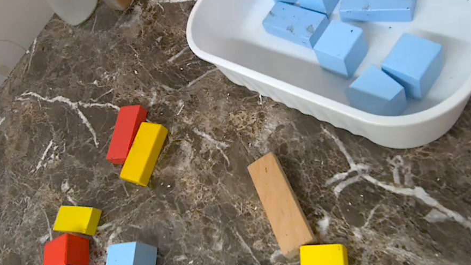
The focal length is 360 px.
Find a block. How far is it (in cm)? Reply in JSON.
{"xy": [282, 208], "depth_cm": 27.3}
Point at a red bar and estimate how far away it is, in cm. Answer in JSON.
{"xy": [133, 114], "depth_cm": 39.7}
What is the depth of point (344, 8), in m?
0.33
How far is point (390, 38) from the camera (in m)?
0.31
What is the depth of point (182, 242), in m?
0.32
